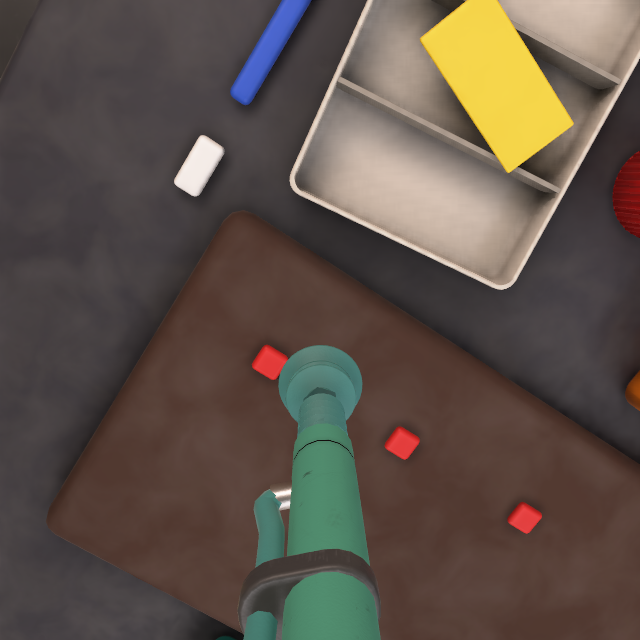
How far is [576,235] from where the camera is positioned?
1.234 feet

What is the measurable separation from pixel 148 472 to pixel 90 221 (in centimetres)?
16.6

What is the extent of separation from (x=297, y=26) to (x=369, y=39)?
4.3 cm

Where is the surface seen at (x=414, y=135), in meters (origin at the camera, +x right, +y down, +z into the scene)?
(0.058, -0.112, 0.357)

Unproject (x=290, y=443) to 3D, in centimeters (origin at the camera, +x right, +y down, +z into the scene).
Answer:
(-1.9, 8.0, 37.9)

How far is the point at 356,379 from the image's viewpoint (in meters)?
0.227

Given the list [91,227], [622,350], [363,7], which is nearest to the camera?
[363,7]

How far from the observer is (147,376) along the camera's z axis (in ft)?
1.205

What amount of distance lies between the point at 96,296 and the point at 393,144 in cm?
21.3

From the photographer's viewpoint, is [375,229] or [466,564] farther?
[466,564]

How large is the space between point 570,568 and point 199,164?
36.5 cm

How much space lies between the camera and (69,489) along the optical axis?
38.8cm

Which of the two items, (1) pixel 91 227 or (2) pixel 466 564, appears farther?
(2) pixel 466 564

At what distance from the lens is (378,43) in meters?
0.344

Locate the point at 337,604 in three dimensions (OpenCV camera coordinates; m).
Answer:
(0.003, 0.050, 0.103)

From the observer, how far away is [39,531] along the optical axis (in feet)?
1.390

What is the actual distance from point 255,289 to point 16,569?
285 mm

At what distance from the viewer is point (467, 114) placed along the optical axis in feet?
1.163

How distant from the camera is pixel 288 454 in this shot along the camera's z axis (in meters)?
0.381

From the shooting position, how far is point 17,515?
1.379 feet

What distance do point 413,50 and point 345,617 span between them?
1.072ft

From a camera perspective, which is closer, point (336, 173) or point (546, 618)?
point (336, 173)

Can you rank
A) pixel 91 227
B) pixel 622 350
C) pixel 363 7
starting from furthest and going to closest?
pixel 622 350 > pixel 91 227 > pixel 363 7
